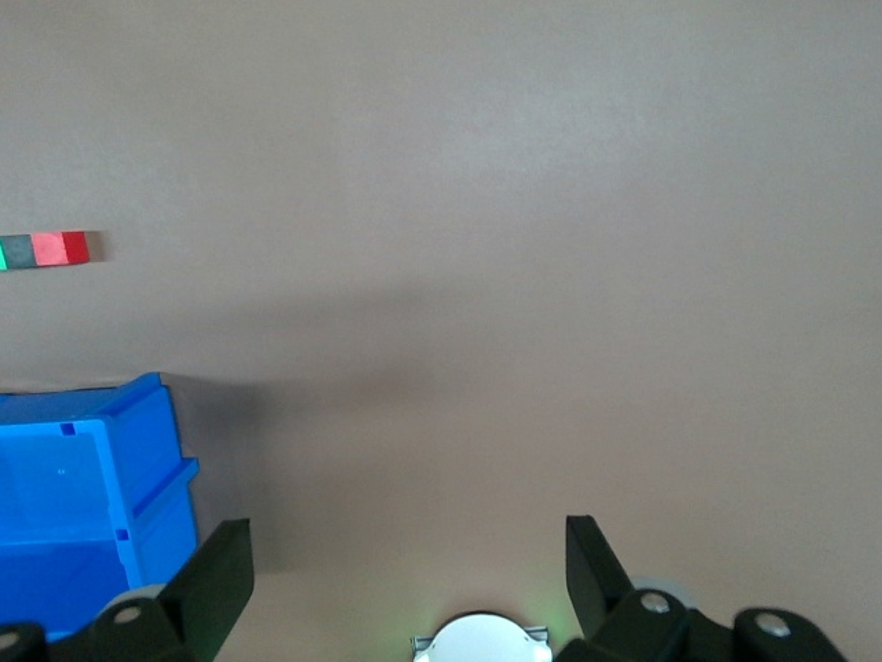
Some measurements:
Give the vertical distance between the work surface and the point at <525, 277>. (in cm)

It's 0.0 cm up.

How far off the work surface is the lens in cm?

It's 60.4 cm up.

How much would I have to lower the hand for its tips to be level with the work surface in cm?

I'd estimate 46.1 cm.

